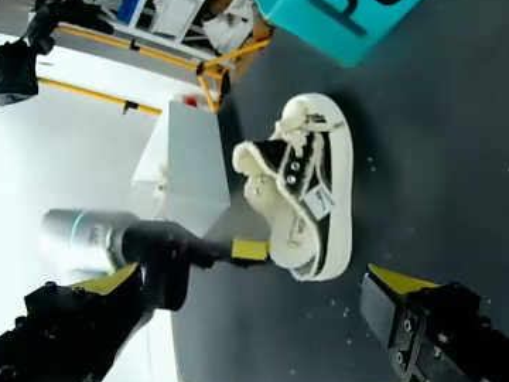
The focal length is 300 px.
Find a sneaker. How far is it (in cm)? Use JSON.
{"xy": [299, 171], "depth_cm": 34.9}
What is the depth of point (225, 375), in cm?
50.4
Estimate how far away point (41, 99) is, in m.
1.818
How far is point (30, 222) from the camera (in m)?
1.400
